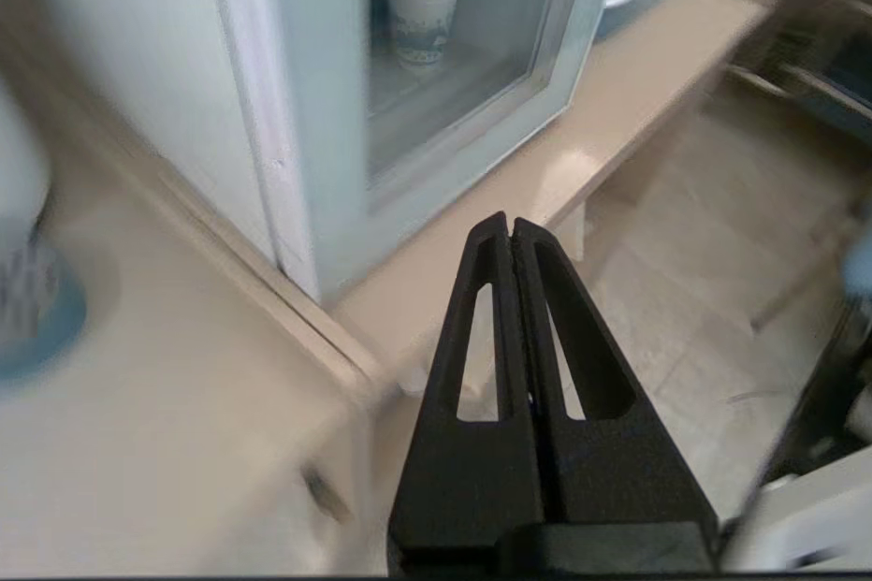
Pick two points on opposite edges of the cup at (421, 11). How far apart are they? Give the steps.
Physical span ≈ 6.2 cm
Edge pixels: (390, 11), (453, 11)
Span in the image = 453 − 390 = 63 px
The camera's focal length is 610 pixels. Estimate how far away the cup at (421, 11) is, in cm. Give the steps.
Depth = focal length × physical span / span in the image = 610 × 6.2 / 63 = 60.0 cm
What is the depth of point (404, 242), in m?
0.601
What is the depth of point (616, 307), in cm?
162.9
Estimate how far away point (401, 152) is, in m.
0.587
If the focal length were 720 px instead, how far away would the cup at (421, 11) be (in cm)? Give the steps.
Depth = focal length × physical span / span in the image = 720 × 6.2 / 63 = 70.9 cm
